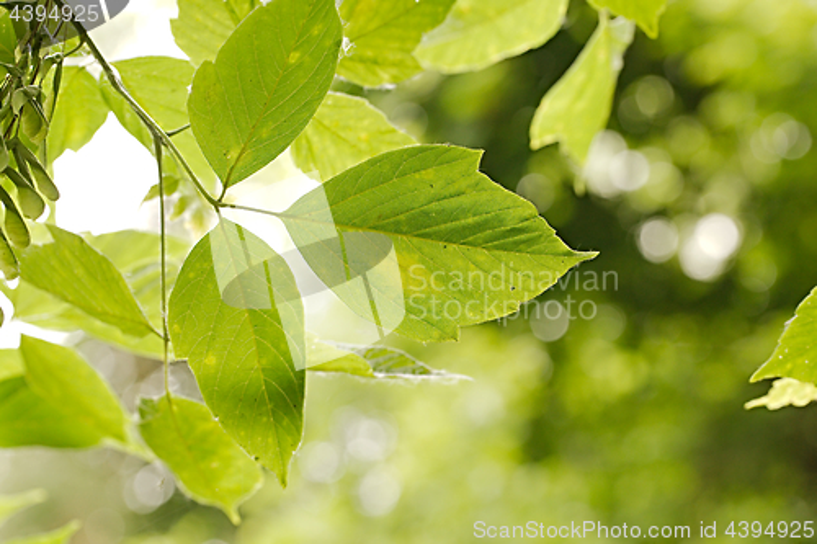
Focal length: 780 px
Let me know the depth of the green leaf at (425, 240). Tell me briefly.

It's roughly 19.4 centimetres from the lens.

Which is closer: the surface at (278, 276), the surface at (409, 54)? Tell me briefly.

Pretty sure it's the surface at (278, 276).

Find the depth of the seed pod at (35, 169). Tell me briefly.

That's 19.4 centimetres.

